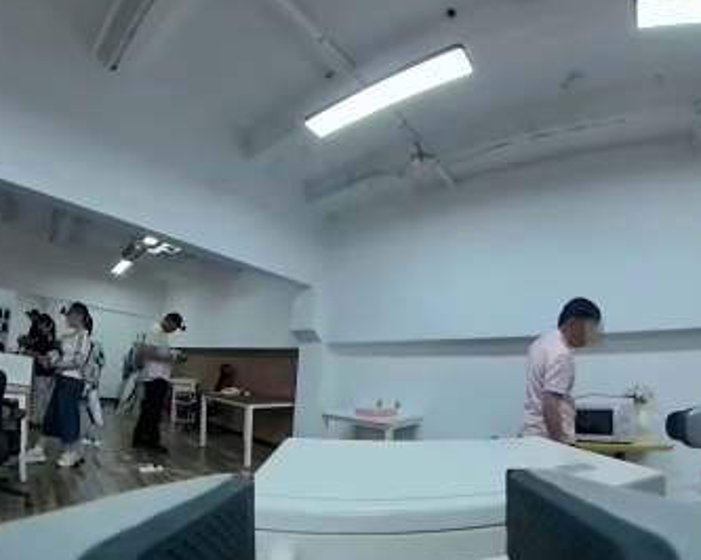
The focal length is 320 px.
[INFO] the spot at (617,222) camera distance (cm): 207
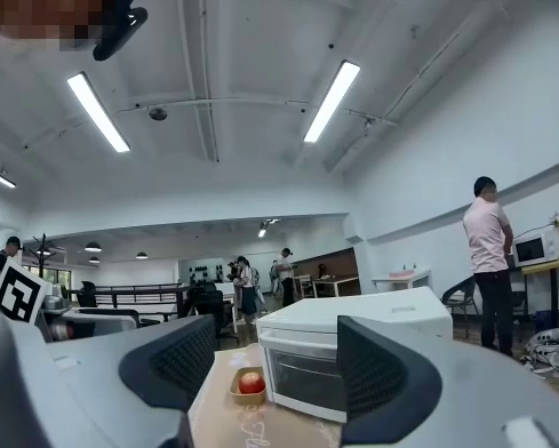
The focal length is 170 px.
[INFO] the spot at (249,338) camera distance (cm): 260
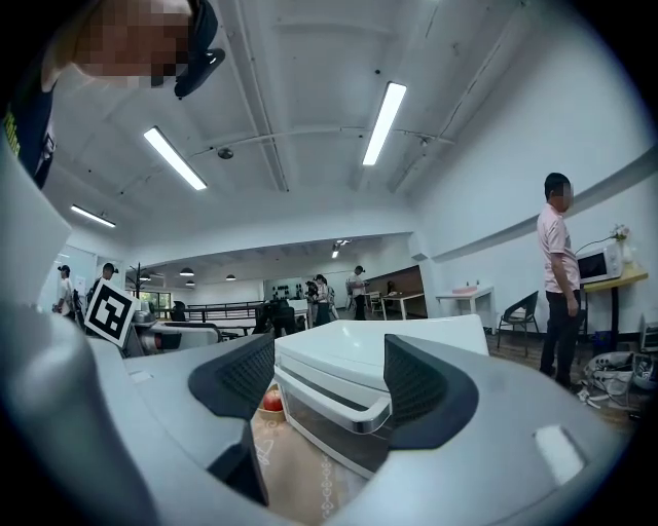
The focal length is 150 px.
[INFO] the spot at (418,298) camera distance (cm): 360
